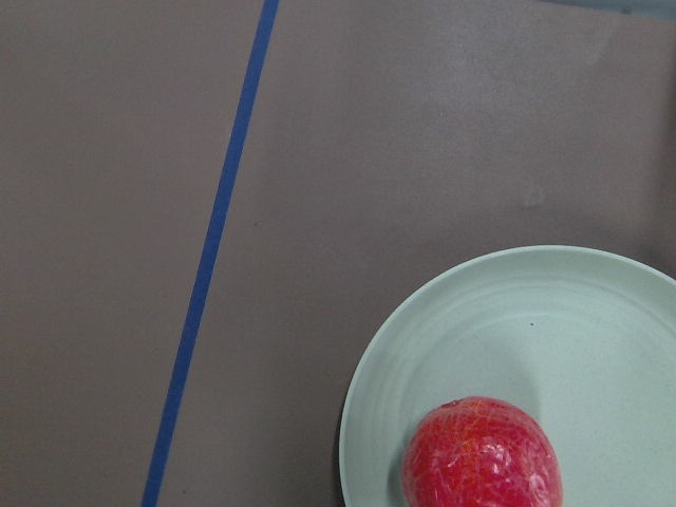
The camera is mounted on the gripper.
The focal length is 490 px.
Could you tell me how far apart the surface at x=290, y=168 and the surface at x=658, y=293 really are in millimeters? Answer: Around 226 mm
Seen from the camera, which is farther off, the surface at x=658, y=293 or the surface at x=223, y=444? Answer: The surface at x=223, y=444
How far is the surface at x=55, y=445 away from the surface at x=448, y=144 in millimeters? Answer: Around 325 mm
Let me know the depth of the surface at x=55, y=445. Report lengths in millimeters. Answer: Around 324 mm
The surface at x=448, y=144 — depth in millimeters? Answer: Around 306 mm
